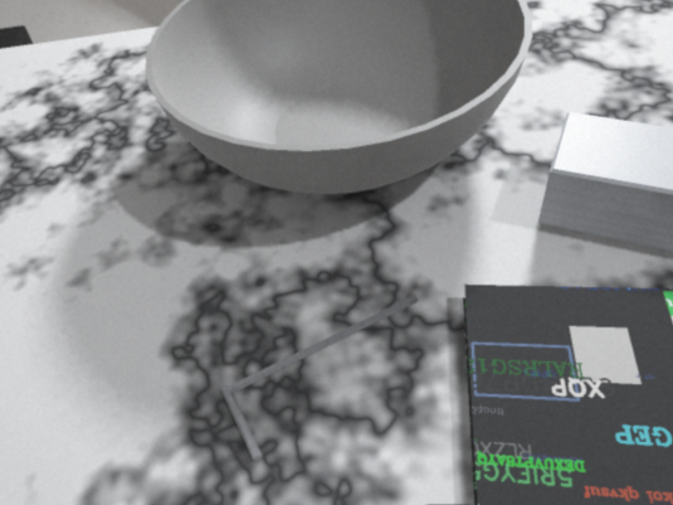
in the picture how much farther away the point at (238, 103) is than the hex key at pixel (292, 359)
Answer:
9.6 cm
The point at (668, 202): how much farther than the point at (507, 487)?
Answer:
4.9 cm
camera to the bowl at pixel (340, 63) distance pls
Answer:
35.8 cm
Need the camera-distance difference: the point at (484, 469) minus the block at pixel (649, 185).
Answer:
-4.4 cm
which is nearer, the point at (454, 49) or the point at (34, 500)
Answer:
the point at (34, 500)
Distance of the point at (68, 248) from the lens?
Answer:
29.1 cm
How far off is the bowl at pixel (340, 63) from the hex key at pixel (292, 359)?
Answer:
19.2 cm
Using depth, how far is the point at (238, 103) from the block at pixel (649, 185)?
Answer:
20.1 cm
